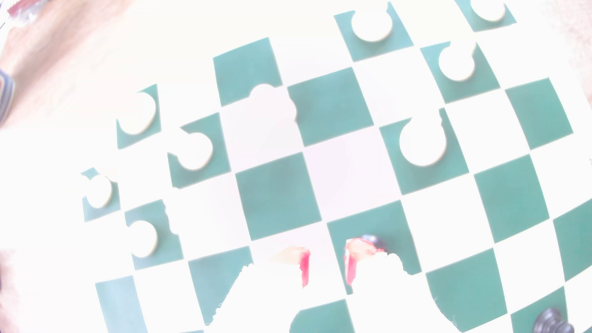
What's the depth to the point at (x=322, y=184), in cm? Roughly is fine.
18 centimetres
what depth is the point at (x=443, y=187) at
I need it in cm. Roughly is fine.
17 centimetres
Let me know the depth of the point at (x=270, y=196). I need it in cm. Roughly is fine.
18 centimetres
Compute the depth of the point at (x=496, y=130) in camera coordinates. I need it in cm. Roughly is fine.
17 centimetres
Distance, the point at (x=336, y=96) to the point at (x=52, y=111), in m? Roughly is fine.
0.21 metres
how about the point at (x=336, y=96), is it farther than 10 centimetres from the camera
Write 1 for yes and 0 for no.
1
